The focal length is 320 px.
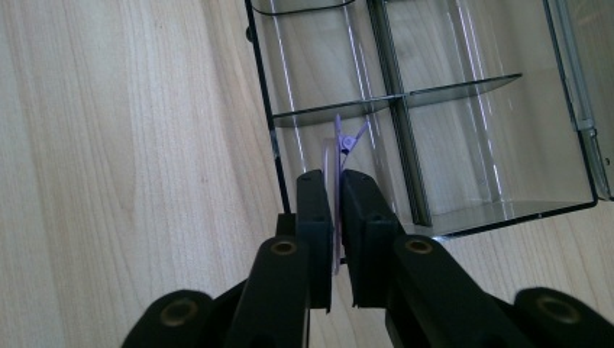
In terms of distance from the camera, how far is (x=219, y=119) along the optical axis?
0.158 meters

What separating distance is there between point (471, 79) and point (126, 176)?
187 millimetres

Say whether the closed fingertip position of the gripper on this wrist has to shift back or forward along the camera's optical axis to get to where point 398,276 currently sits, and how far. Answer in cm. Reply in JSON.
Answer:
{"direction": "back", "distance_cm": 4.6}

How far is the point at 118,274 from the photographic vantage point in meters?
0.151

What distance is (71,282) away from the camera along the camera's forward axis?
5.84 inches

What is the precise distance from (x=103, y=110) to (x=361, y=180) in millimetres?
134

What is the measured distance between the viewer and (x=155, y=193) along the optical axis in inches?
6.06

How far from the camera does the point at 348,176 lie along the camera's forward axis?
99mm

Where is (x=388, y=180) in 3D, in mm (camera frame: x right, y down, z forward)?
(43, 4, 165)

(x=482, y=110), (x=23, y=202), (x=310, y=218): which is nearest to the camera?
(x=310, y=218)

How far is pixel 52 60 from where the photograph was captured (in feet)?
0.499

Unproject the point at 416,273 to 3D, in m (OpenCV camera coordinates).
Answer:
(0.021, 0.019, 0.061)

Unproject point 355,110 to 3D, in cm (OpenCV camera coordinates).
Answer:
(2.5, -3.1, 15.8)

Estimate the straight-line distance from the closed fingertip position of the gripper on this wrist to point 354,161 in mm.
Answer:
56

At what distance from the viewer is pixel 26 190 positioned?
0.148m

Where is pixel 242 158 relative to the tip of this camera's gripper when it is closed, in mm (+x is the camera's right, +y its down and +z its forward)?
(-41, -14, 46)

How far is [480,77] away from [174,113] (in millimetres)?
164

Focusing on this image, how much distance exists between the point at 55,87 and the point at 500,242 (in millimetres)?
242

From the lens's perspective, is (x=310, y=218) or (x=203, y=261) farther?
(x=203, y=261)

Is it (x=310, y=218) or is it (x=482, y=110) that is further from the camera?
(x=482, y=110)

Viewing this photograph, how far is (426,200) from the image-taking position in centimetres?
15.9

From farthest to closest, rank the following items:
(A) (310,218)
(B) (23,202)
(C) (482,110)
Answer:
(C) (482,110), (B) (23,202), (A) (310,218)

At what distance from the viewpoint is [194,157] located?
0.514 feet

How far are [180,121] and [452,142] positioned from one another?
14.3 cm

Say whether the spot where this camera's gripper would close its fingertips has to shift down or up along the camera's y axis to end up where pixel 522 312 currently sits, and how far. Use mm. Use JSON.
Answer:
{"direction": "down", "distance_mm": 17}

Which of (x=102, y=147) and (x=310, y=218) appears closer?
(x=310, y=218)

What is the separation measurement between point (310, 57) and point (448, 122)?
0.082 metres
